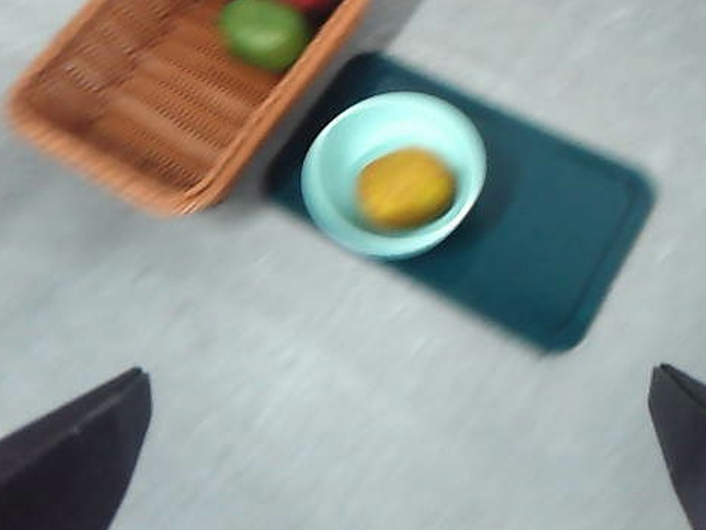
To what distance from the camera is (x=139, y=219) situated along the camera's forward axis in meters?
0.545

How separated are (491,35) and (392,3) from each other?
3.63 inches

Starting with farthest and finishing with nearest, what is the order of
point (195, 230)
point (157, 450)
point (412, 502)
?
point (195, 230) → point (157, 450) → point (412, 502)

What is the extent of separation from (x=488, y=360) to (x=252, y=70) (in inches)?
12.03

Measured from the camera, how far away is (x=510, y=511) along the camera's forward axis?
435 millimetres

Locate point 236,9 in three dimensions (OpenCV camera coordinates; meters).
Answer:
(-0.091, -0.199, 0.527)

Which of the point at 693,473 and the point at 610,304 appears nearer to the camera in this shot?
the point at 693,473

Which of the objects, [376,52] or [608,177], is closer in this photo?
[608,177]

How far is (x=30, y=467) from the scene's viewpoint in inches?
3.71

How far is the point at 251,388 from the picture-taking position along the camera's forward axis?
19.14 inches

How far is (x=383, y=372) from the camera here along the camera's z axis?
0.478 m

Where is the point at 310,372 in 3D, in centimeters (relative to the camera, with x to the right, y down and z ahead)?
(-3.0, 7.5, 48.5)

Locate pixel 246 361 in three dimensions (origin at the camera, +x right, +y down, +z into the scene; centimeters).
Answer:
(-7.5, 6.8, 49.4)

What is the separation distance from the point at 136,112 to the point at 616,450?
44.6 centimetres

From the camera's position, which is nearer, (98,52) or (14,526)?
(14,526)

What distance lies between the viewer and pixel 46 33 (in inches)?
24.55

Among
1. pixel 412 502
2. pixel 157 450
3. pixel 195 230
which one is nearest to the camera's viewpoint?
pixel 412 502

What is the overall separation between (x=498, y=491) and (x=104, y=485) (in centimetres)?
37.0

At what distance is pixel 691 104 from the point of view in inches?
20.14

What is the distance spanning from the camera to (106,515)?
0.114m

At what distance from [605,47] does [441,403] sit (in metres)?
0.320

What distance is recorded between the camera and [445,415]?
18.15 inches

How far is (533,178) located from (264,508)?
299 mm
